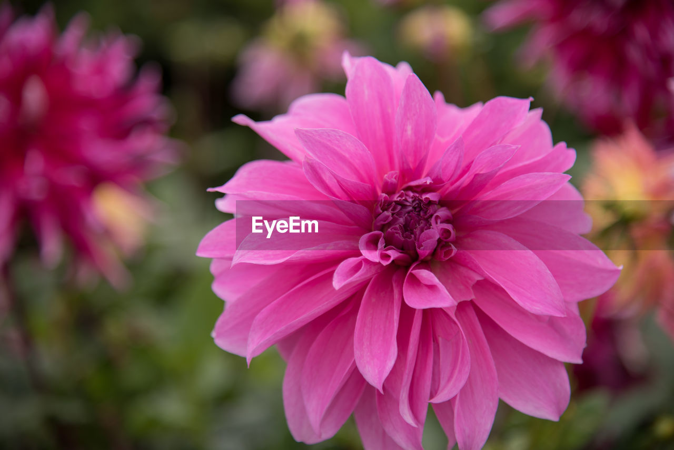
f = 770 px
Question: From where the camera sits, does the pink flower petal near [565, 257] lie nearer than the surface at [114, 378]?
Answer: Yes

Question: From where the camera sits, does the blurred pink flower near [437, 31] lie nearer than the dark pink flower core?
Answer: No

Question: From where the camera sits, does the surface at [565, 12] lie nearer than the surface at [613, 206]?
Answer: No

Question: distance from camera to the surface at [1, 221], in centimetres? Tell me briefly.
Answer: The surface at [1, 221] lies at roughly 35.6 centimeters from the camera.

